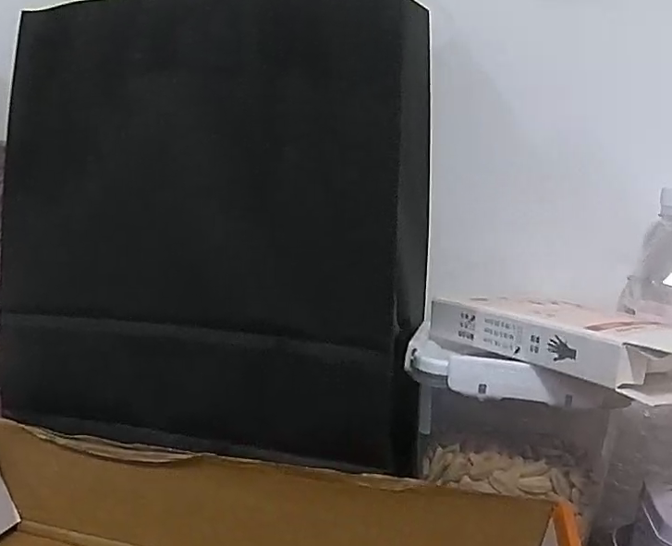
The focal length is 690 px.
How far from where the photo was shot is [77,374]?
0.39m

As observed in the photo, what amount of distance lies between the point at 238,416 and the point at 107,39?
233 millimetres

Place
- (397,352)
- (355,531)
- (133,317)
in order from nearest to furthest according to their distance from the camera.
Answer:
1. (355,531)
2. (397,352)
3. (133,317)

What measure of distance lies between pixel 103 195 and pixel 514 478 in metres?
0.27

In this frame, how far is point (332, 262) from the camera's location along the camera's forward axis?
339 millimetres

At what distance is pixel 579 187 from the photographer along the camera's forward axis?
415 millimetres

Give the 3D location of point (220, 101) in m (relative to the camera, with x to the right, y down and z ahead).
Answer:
(-0.059, -0.093, 0.354)

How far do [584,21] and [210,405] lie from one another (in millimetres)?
333

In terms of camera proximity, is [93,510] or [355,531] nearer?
[355,531]

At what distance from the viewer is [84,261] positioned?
383 mm

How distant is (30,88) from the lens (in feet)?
1.27

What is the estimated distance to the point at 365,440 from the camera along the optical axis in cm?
34.0

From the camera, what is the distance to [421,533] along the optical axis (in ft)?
0.99

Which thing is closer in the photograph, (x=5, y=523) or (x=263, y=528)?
(x=263, y=528)

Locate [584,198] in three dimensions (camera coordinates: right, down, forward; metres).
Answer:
(0.156, -0.053, 0.415)

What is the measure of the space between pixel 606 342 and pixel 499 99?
7.99 inches

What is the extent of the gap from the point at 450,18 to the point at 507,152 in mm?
96

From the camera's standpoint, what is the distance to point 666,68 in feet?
1.29

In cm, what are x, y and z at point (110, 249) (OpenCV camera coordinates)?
(-12.7, -1.7, 37.8)

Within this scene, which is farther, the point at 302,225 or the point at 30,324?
the point at 30,324

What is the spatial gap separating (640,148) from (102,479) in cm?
37.7

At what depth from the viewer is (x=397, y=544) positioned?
305 millimetres

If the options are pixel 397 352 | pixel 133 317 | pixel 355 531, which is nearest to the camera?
pixel 355 531
